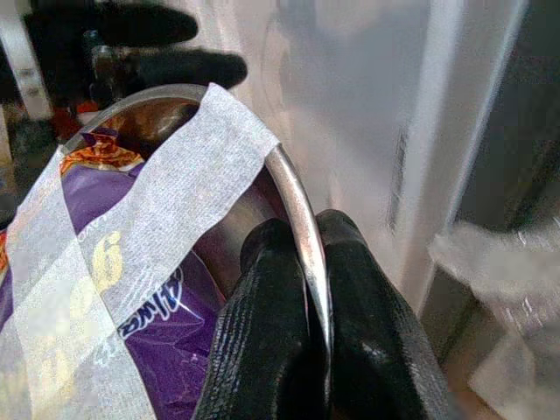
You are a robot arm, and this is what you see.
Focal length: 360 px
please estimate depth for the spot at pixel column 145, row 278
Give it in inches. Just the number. 4.0
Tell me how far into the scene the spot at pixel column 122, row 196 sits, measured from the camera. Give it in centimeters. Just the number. 11.8
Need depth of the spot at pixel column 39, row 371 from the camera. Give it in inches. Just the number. 4.5
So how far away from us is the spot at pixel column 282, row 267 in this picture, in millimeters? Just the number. 68
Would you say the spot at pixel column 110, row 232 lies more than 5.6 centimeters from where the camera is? yep
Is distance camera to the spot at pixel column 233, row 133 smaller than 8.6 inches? yep
